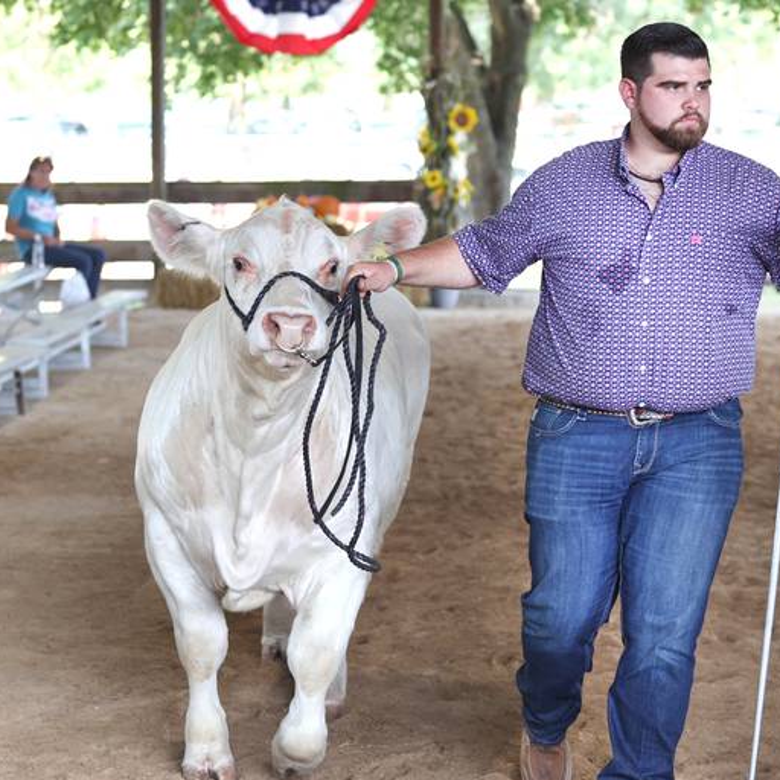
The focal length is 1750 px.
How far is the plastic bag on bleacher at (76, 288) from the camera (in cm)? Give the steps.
Opposite edges: (74, 270), (74, 306)
Real size ≈ 28.6 cm
Apparent size = 306 - 270 = 36 px
Depth = focal length * real size / apparent size = 1750 * 28.6 / 36 = 1390.3 cm
